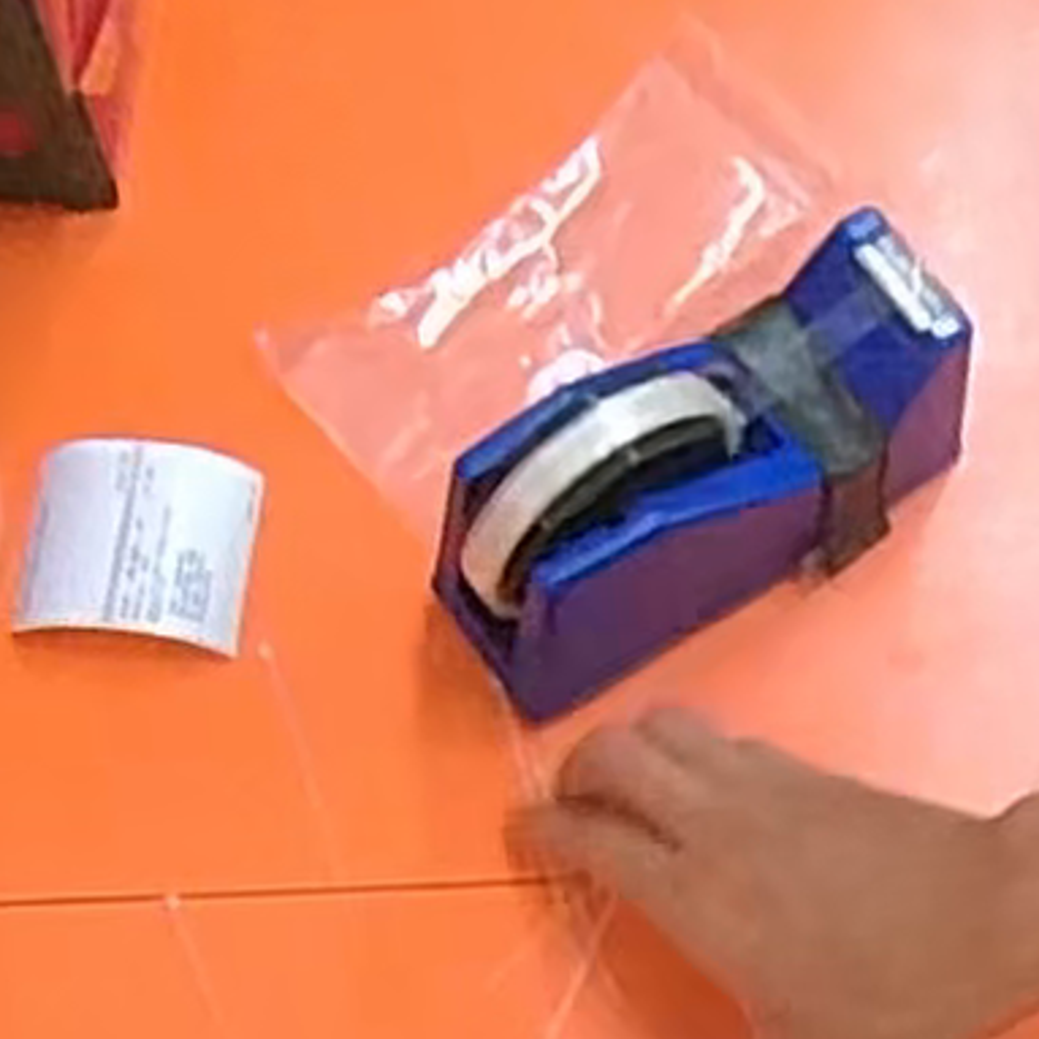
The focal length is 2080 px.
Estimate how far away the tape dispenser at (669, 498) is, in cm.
59.4
